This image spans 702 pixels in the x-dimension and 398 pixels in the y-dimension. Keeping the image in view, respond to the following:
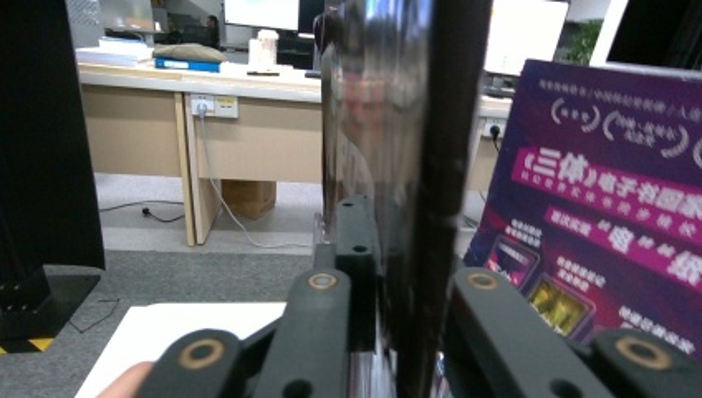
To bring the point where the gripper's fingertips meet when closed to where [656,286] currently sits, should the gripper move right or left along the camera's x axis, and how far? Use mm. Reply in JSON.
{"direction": "right", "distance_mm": 137}

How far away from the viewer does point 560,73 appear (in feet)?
0.715

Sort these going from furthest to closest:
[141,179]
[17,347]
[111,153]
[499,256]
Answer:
[141,179] > [111,153] > [17,347] > [499,256]

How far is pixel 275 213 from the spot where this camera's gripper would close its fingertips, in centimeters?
193.3

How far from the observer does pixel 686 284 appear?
15.9cm

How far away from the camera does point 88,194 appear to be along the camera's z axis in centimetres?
108.9

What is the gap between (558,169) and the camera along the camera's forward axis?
22.5 cm

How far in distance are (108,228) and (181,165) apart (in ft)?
1.863

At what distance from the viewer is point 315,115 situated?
1.426 metres

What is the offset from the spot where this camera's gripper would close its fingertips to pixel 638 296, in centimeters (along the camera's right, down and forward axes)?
(13.3, 4.0, 6.2)

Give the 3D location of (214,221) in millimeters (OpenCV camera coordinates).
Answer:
(-689, 109, 1830)

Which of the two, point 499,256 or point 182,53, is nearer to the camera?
point 499,256

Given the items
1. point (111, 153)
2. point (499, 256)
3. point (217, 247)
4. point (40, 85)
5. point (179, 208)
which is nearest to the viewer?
point (499, 256)

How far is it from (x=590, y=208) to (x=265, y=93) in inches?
51.38

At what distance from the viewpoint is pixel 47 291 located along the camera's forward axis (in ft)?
3.949

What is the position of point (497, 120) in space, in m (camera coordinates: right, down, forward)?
(0.639, -0.344, 1.546)

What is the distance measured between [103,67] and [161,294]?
0.855m

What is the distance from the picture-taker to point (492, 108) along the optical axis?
1518 mm

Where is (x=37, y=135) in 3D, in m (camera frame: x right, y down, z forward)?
(-0.858, -0.178, 0.980)

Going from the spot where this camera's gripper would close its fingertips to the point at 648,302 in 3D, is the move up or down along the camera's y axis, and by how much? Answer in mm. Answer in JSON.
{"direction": "down", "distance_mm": 42}

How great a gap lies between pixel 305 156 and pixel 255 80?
1.154ft

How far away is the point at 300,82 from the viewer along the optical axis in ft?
4.716

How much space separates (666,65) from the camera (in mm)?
1134

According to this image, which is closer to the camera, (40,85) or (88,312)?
(40,85)

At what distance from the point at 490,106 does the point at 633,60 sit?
0.490 metres

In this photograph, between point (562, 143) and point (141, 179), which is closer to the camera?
point (562, 143)

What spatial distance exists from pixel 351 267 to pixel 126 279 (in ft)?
5.138
